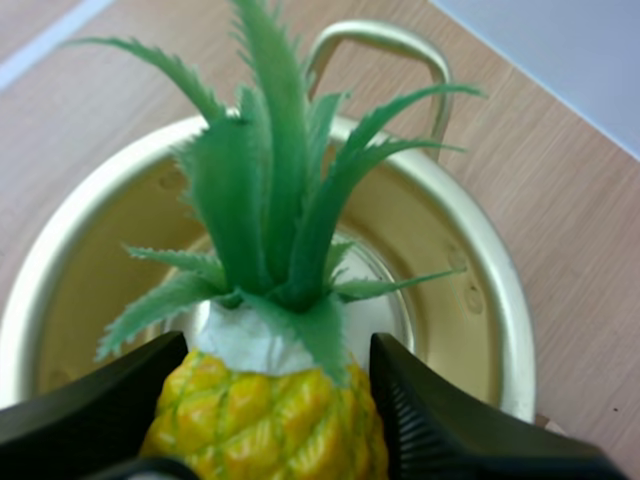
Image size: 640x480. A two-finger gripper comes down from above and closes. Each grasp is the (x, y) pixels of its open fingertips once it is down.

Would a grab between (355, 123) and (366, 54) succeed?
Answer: Yes

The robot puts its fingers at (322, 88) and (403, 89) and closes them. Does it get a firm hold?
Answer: No

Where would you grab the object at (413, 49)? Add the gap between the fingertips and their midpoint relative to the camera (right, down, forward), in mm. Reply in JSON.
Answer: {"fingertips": [[360, 122], [361, 57]], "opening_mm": 29, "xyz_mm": [15, -61, 152]}

